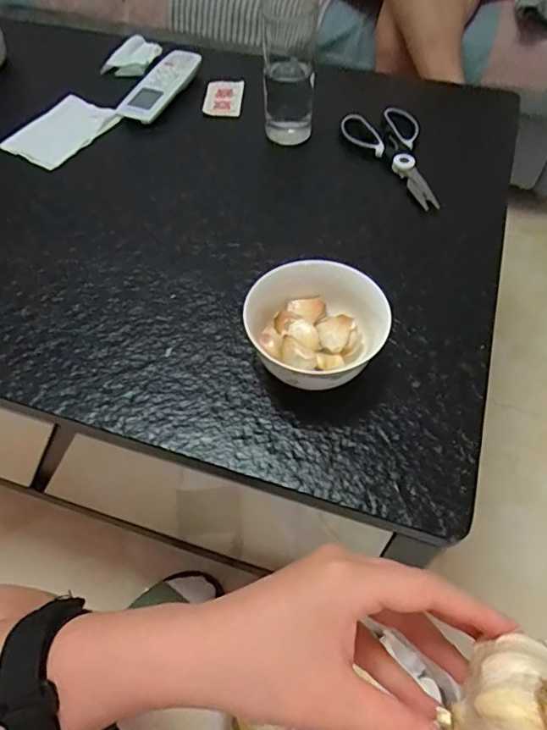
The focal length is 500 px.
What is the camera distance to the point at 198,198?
22.28 inches

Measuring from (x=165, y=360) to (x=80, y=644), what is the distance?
0.247m

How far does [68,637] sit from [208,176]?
51.3cm

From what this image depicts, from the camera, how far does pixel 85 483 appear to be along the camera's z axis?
75.8 centimetres

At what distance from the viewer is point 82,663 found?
0.221 metres

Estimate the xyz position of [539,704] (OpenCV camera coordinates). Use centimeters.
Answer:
(9.4, 12.0, 17.7)

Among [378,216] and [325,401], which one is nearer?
[325,401]

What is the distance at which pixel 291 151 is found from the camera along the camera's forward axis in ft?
2.098

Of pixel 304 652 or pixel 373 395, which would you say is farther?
pixel 373 395

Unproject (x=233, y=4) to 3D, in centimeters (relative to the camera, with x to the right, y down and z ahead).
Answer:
(-9.8, -87.6, 121.6)

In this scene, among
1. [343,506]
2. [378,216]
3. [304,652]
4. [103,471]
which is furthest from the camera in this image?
[103,471]

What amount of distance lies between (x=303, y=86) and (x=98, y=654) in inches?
23.92

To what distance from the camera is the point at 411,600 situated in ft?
0.684

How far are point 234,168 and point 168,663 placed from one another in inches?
21.82

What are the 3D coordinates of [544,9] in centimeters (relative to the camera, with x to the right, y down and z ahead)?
(46.9, -61.6, 86.7)

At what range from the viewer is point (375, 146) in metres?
0.601

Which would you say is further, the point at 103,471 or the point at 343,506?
the point at 103,471

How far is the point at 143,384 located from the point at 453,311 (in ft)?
0.946

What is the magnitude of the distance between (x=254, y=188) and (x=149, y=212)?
12.5cm

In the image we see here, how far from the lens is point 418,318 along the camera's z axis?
45.8cm

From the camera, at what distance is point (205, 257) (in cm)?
50.8

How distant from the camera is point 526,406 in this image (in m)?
0.927

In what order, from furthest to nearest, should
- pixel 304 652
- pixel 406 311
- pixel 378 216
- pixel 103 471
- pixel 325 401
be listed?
pixel 103 471, pixel 378 216, pixel 406 311, pixel 325 401, pixel 304 652
